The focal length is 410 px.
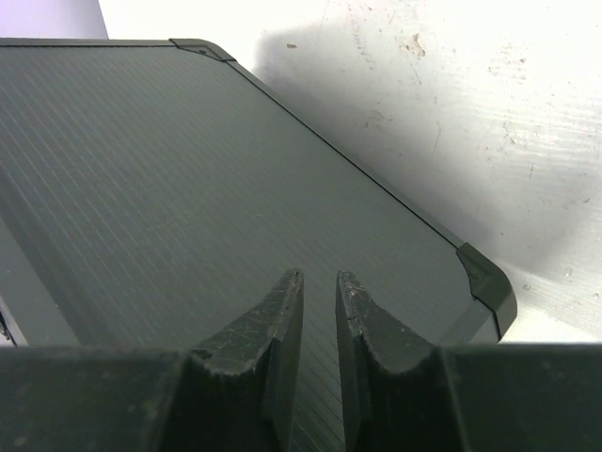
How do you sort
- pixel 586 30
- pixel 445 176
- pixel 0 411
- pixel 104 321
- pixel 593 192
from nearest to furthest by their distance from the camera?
pixel 0 411, pixel 104 321, pixel 586 30, pixel 593 192, pixel 445 176

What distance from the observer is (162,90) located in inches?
10.82

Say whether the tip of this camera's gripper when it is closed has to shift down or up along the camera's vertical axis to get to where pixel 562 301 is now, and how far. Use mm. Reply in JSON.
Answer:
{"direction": "down", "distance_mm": 34}

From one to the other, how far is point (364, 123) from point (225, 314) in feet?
0.721

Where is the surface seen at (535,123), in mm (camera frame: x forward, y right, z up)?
(237, 142, 62)

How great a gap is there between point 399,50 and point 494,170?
0.108 metres

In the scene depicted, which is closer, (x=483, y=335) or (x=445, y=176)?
(x=483, y=335)

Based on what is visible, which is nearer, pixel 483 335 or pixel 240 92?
pixel 483 335

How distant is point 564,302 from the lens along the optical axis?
0.264m

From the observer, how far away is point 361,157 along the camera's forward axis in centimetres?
34.9

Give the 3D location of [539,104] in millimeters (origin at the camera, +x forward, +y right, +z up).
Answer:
(231, 141, 72)

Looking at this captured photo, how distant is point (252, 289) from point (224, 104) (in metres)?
0.161

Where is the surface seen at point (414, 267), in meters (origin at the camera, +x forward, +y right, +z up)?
(0.236, 0.067, -0.025)

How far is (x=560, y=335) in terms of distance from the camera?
0.277 metres

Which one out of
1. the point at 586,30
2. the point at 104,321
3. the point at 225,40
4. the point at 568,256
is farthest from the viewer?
the point at 225,40

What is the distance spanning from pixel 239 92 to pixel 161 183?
13.0 cm

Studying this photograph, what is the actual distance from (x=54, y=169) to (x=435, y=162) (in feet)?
0.781

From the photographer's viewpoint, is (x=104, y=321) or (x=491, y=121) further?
(x=491, y=121)

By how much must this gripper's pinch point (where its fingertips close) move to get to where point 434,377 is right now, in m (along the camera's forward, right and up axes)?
(-0.112, 0.006, 0.004)

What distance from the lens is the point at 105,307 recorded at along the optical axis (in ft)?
0.509

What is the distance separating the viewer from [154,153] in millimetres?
225

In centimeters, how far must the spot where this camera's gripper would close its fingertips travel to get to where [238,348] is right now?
7.5

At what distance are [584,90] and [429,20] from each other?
0.346ft

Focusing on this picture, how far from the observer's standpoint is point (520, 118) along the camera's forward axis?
24.1cm

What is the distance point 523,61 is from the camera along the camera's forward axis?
0.229 meters

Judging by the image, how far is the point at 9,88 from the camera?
22.3cm

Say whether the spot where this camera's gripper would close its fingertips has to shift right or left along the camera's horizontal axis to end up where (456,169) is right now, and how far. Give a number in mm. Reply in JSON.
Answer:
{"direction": "right", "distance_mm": 105}
